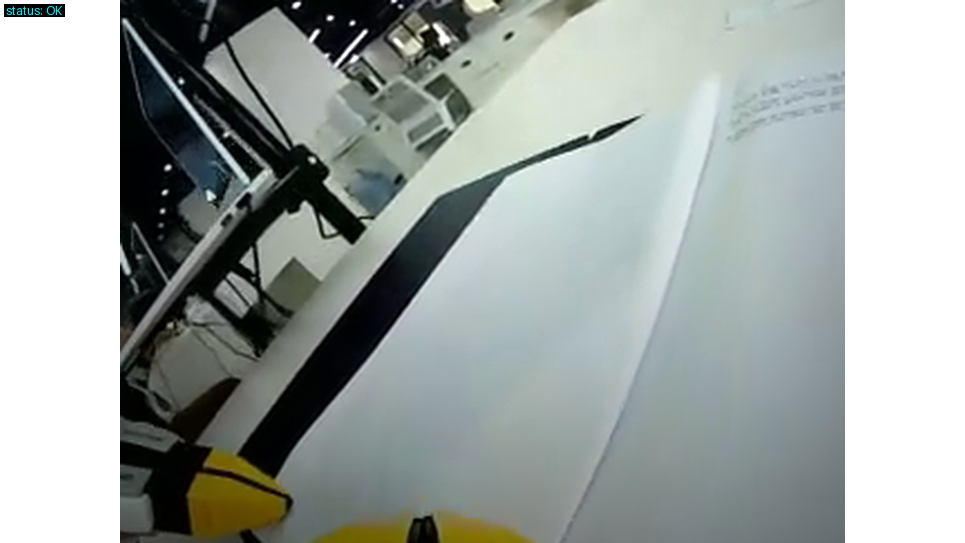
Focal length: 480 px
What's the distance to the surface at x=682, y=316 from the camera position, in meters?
I'd say 0.129 m.

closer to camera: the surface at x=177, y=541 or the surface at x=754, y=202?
The surface at x=754, y=202 is closer.

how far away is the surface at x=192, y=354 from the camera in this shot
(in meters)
1.459 m, roughly.

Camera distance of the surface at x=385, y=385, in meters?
Approximately 0.227 m.

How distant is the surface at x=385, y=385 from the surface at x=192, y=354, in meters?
Estimated: 1.597 m.

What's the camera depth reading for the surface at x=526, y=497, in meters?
Roughly 0.115 m.

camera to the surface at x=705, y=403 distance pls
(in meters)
Roughly 0.102 m.

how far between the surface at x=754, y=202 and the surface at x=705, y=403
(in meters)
Roughly 0.077 m in a straight line.

